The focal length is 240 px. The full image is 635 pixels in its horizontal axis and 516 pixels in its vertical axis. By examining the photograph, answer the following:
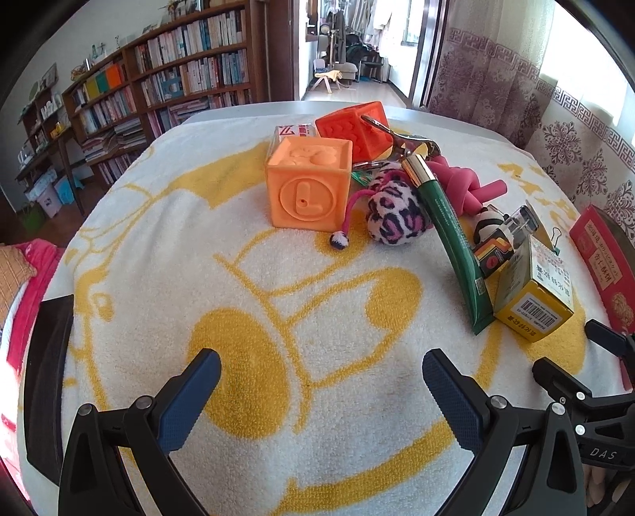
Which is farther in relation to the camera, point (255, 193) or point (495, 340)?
point (255, 193)

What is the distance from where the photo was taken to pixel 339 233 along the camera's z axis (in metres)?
0.167

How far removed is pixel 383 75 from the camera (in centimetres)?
297.3

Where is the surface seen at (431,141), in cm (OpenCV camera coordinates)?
(11.6, -14.6, 21.0)

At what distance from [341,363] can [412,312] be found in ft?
0.179

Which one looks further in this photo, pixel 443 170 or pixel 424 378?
pixel 443 170

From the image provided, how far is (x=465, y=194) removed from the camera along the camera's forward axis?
0.169m

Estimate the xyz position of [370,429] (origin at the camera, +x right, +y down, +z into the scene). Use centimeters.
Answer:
(2.5, 7.6, 10.5)

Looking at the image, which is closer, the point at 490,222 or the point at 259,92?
the point at 490,222

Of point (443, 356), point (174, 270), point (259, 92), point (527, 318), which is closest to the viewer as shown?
point (443, 356)

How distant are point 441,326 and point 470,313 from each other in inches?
0.85

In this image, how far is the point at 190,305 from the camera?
0.465 feet

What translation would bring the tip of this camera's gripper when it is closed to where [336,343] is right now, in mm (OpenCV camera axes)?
(9, 0, 1)

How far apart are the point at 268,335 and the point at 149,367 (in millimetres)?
82

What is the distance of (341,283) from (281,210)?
0.224ft

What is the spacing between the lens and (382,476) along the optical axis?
8.9 centimetres

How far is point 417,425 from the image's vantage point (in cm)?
10.5

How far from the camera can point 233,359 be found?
0.124 metres

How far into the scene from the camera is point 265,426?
105 millimetres

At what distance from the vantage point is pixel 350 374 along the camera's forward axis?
12.1 centimetres

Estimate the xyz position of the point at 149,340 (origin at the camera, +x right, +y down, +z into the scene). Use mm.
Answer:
(-111, 39, 126)

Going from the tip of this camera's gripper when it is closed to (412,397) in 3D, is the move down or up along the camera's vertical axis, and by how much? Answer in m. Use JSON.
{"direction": "down", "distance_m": 0.029}

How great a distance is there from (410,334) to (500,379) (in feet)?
0.235

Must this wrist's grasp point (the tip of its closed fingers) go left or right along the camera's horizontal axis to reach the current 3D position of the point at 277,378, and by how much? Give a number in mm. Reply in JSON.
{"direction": "left", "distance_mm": 23}

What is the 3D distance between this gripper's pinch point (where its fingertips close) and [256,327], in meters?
0.038

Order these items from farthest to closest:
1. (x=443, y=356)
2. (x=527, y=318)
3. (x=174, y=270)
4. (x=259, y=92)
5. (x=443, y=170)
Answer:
(x=259, y=92) → (x=443, y=170) → (x=174, y=270) → (x=527, y=318) → (x=443, y=356)

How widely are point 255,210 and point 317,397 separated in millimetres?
153
